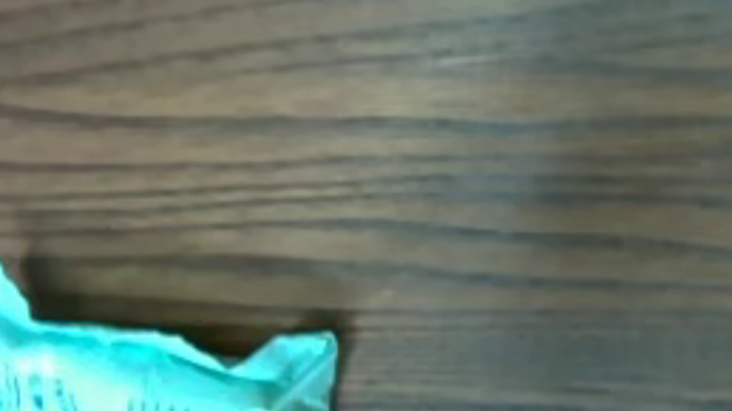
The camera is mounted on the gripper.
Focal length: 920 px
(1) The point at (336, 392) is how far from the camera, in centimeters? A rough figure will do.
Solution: Depth: 21 centimeters.
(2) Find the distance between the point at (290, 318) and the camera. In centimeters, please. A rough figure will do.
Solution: 21 centimeters or so.
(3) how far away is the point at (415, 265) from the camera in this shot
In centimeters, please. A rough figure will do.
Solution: I'd say 20 centimeters.
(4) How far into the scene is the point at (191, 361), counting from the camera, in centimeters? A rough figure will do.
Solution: Around 20 centimeters.
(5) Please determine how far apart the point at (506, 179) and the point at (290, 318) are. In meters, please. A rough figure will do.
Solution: About 0.06 meters, straight-line.
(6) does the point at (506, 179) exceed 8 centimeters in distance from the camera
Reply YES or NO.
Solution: YES.
